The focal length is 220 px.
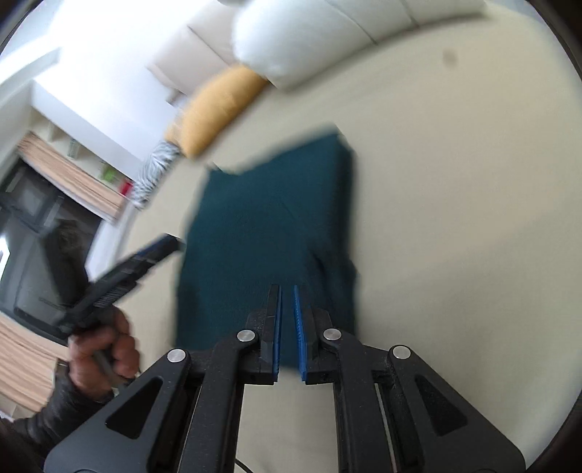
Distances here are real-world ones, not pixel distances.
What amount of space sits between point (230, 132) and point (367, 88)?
1.239 feet

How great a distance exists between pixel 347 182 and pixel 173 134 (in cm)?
70.6

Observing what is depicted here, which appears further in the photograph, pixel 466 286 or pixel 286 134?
pixel 286 134

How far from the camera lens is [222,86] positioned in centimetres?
52.5

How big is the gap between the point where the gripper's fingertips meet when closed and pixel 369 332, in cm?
7.5

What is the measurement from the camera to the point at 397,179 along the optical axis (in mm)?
189

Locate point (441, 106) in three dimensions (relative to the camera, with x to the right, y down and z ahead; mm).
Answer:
(185, -151, 183)

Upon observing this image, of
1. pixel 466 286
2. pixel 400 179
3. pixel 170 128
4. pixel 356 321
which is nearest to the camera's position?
pixel 466 286

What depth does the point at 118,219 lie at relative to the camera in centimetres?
200.8

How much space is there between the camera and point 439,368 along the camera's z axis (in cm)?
10.4

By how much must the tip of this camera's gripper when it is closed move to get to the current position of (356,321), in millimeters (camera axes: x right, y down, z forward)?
(55, 31, 30)

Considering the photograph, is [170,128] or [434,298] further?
[170,128]

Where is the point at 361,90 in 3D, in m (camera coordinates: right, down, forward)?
(0.119, -0.221, 0.280)

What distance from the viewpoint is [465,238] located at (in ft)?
0.425

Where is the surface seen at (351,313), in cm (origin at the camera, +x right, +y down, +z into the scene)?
(5.2, 6.2, 16.2)

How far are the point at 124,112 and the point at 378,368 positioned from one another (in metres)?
2.441

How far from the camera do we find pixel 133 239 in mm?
723

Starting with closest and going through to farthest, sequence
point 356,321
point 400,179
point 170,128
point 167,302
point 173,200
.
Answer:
point 356,321
point 400,179
point 167,302
point 173,200
point 170,128

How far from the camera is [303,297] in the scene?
0.347ft

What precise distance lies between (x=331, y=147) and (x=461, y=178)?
0.138m

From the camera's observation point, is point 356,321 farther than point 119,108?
No

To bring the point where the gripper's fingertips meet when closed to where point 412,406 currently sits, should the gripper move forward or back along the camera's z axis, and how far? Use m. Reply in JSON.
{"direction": "back", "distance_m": 0.088}

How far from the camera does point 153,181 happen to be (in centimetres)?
75.7

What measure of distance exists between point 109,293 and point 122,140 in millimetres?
2135

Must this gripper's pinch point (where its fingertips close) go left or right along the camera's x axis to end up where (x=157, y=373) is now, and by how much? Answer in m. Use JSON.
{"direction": "left", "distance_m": 0.043}

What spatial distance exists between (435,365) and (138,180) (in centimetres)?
106.7

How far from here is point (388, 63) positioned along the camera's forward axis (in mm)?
269
